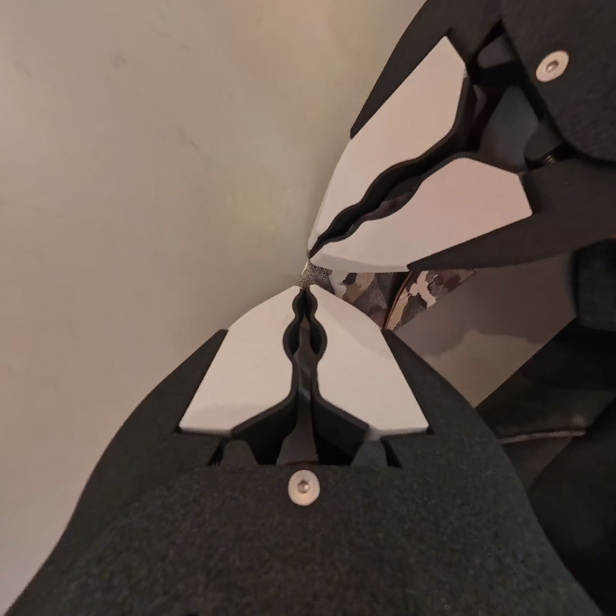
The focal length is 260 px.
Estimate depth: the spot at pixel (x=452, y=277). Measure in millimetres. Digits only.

161

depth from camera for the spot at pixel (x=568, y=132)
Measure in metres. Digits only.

0.07

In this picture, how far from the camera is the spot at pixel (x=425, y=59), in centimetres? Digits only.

9

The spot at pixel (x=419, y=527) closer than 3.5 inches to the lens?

yep

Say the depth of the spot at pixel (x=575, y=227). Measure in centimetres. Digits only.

7

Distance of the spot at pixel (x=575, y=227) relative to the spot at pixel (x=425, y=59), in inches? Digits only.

3

